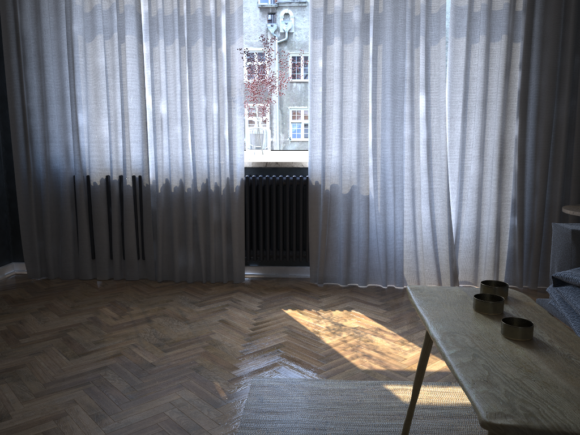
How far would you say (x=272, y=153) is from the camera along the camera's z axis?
372 cm

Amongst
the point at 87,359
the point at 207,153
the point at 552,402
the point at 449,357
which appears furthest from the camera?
the point at 207,153

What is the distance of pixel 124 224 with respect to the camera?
3.47m

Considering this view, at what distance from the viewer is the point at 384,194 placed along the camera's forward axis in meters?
3.32

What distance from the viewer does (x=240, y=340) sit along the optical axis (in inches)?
97.2

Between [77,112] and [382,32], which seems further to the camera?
[77,112]

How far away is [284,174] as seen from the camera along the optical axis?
11.7 feet

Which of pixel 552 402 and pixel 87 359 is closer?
pixel 552 402

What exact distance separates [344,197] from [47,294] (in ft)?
6.65

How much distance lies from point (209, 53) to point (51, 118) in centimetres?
119

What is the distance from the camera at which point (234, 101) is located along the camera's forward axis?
3289 mm

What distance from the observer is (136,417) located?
1771 millimetres

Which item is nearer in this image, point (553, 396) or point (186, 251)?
point (553, 396)

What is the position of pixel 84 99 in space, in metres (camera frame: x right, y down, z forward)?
(-1.40, -0.85, 3.41)

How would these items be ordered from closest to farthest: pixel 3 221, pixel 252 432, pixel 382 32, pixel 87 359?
pixel 252 432 → pixel 87 359 → pixel 382 32 → pixel 3 221

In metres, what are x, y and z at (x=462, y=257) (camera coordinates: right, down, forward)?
(1.17, 0.22, 3.40)

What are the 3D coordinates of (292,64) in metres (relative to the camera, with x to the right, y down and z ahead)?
(0.02, -1.09, 3.40)

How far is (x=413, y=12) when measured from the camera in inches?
123

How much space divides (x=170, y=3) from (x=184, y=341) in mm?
2143

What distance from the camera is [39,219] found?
140 inches

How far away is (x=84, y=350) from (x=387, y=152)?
84.6 inches

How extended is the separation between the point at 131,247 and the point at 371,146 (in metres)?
1.79

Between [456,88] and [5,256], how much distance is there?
11.1 feet
